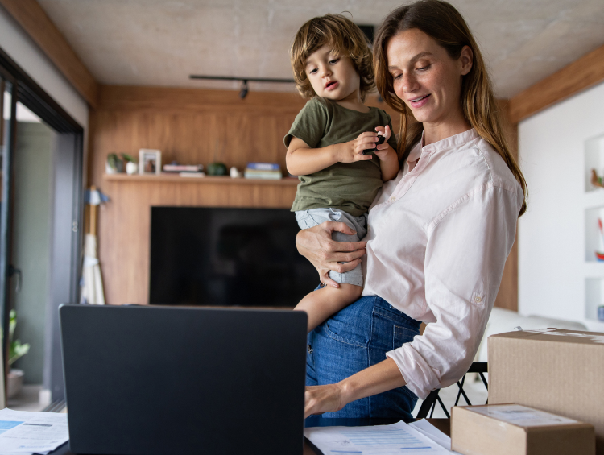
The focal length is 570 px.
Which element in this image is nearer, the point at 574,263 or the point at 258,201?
the point at 574,263

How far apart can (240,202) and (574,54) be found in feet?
9.30

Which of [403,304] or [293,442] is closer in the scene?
[293,442]

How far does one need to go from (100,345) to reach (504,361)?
604 mm

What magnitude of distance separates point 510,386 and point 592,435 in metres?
0.15

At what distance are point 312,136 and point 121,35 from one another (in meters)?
2.85

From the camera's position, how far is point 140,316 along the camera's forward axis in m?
0.69

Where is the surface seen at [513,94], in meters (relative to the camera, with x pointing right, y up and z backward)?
(1.90, 1.20, -5.24)

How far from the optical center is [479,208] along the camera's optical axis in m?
1.02

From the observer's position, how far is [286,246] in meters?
5.00

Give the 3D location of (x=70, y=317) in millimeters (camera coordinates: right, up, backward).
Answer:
(-286, -111, -693)

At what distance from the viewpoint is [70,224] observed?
15.4 ft

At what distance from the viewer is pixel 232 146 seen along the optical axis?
509cm

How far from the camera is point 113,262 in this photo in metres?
4.92

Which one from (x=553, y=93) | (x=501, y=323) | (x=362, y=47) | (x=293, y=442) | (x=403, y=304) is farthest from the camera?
(x=553, y=93)

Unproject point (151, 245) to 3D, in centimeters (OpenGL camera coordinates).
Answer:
(-130, -15, -487)

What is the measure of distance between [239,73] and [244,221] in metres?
1.25

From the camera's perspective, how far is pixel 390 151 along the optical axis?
1346 mm

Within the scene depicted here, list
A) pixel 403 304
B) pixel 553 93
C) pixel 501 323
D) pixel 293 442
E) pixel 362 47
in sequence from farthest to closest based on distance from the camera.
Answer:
pixel 553 93, pixel 501 323, pixel 362 47, pixel 403 304, pixel 293 442

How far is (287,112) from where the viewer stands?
203 inches

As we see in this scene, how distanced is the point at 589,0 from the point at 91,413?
3560mm

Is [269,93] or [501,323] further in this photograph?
[269,93]

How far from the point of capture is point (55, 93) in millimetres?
3997
